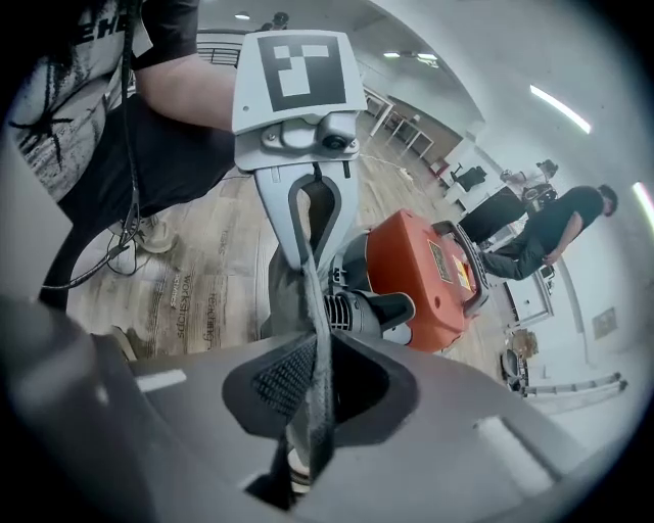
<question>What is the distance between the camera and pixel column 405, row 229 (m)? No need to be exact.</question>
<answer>0.18 m</answer>
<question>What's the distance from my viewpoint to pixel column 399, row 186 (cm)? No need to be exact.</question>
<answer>159 cm</answer>
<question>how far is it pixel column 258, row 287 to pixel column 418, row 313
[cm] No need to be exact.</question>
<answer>50 cm</answer>
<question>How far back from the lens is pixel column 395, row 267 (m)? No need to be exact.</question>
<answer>0.17 m</answer>
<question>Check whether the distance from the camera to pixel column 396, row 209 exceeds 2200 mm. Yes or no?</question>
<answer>No</answer>
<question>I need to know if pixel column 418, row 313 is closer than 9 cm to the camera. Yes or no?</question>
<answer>No</answer>
